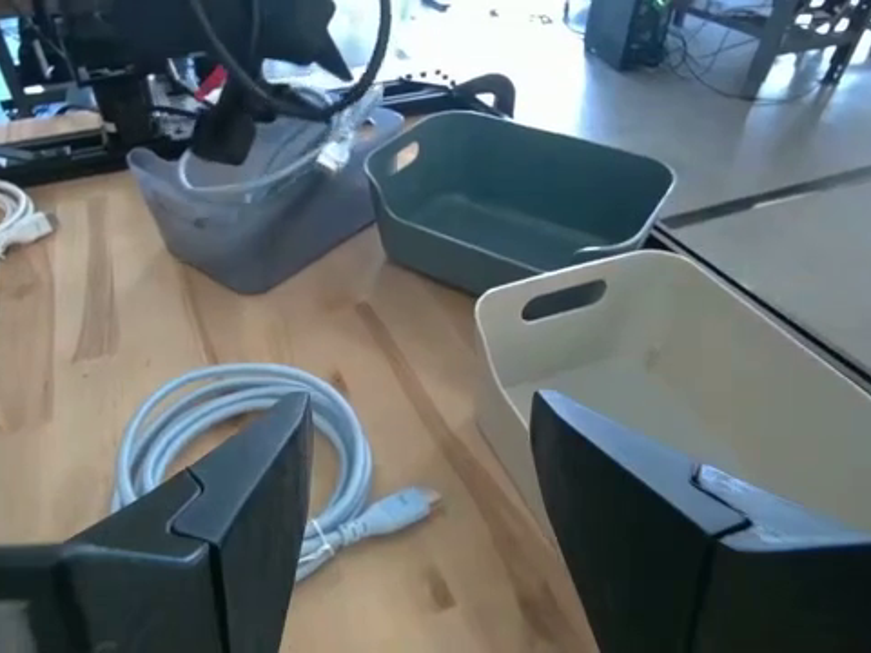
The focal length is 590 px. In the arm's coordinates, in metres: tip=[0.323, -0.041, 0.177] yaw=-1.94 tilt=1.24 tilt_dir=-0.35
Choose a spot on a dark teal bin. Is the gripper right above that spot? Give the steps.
Dark teal bin: at (510, 200)
Going straight down, the gripper lands: below the picture
Offset right in the picture ≈ 0.092 m
Offset up in the picture ≈ 0.394 m
Picture right, in the arm's axes = (cos(yaw), sin(yaw)) = (cos(-1.94), sin(-1.94)) = (-0.361, -0.933)
Picture up, in the arm's axes = (-sin(yaw), cos(yaw)) = (0.933, -0.361)
Move = offset right × picture right + offset up × picture up = 0.092 × (-0.361, -0.933) + 0.394 × (0.933, -0.361) = (0.334, -0.228) m
Target = tip + move = (0.323, -0.041) + (0.334, -0.228) = (0.657, -0.269) m
Distance to move = √(0.334² + (-0.228)²) = 0.404 m
Lined up (within 0.02 m)? 0.404 ≥ 0.02, so no
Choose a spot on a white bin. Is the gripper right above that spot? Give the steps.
White bin: at (666, 354)
Going straight down, the gripper lands: below the picture
Offset right in the picture ≈ 0.154 m
Offset up in the picture ≈ 0.194 m
Picture right, in the arm's axes = (cos(yaw), sin(yaw)) = (cos(-1.94), sin(-1.94)) = (-0.361, -0.933)
Picture up, in the arm's axes = (-sin(yaw), cos(yaw)) = (0.933, -0.361)
Move = offset right × picture right + offset up × picture up = 0.154 × (-0.361, -0.933) + 0.194 × (0.933, -0.361) = (0.125, -0.214) m
Target = tip + move = (0.323, -0.041) + (0.125, -0.214) = (0.448, -0.255) m
Distance to move = √(0.125² + (-0.214)²) = 0.248 m
Lined up (within 0.02 m)? 0.248 ≥ 0.02, so no
